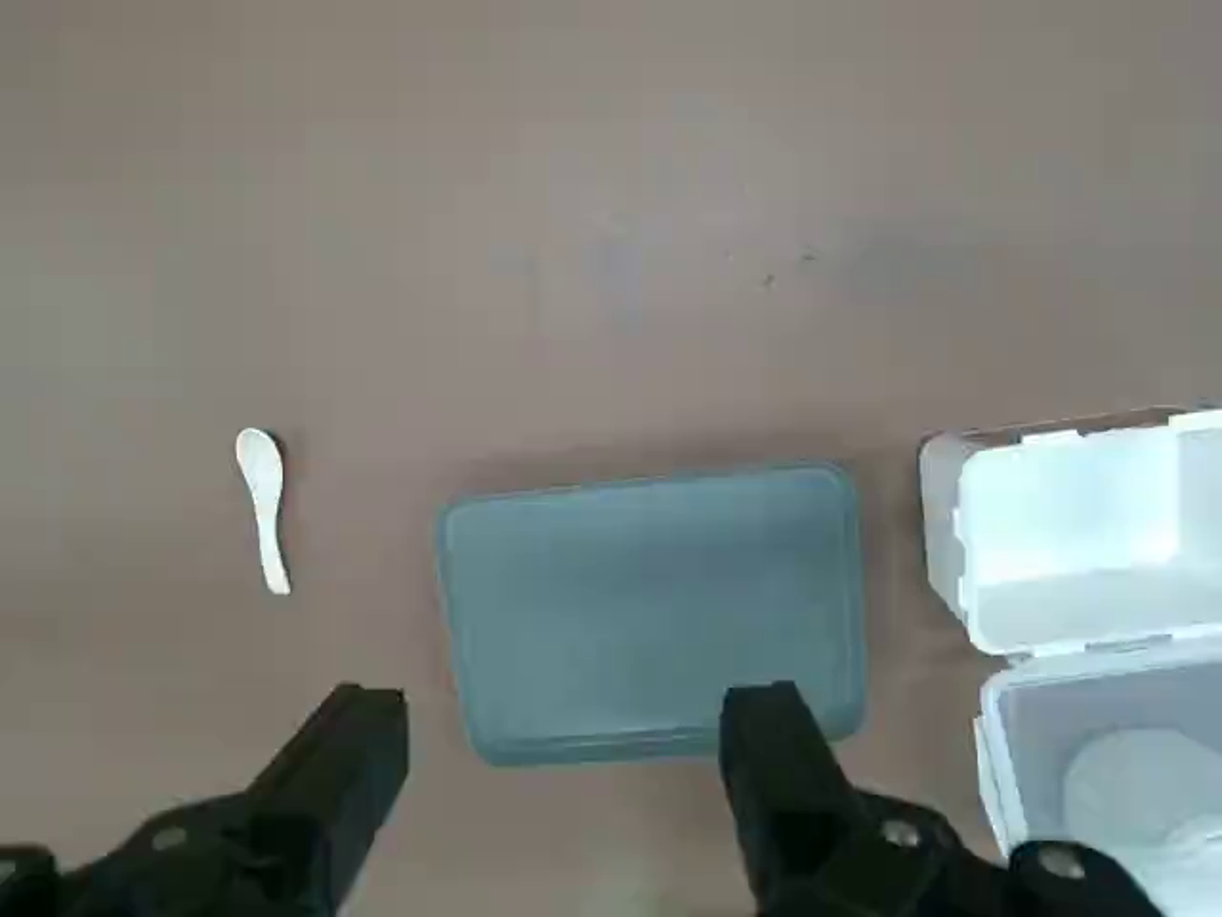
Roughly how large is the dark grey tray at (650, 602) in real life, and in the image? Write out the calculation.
True size ~ 35.5 cm
Edge pixels: (449, 638), (864, 600)
Size in the image = sqrt((864 - 449)**2 + (638 - 600)**2) = 417 px
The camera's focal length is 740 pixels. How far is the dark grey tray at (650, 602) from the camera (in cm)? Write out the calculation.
Depth = focal length * true size / size in the image = 740 * 35.5 / 417 = 63.0 cm
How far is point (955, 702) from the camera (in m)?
0.636
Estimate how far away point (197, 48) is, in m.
0.570
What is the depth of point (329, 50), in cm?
56.5
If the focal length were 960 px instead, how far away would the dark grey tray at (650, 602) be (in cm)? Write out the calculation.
Depth = focal length * true size / size in the image = 960 * 35.5 / 417 = 81.7 cm
